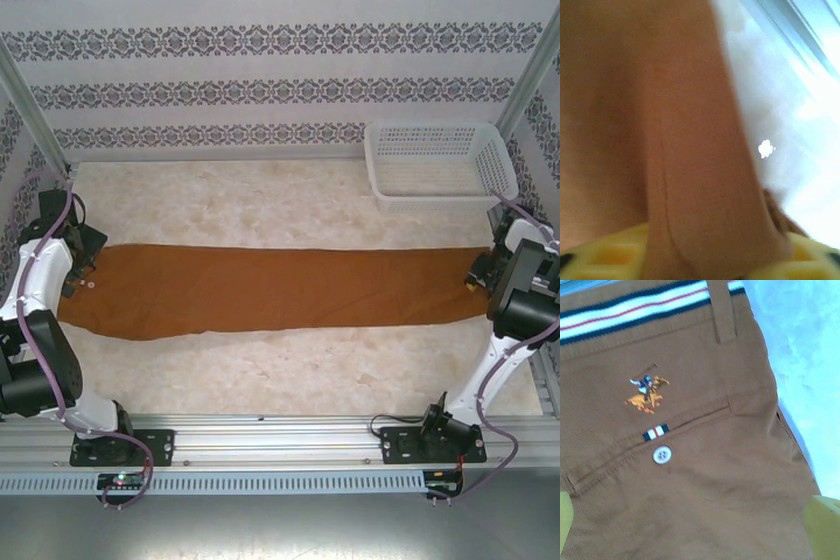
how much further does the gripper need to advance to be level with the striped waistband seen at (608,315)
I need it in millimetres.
137
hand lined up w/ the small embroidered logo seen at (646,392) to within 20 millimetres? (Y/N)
N
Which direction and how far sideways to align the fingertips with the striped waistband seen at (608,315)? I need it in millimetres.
66 left
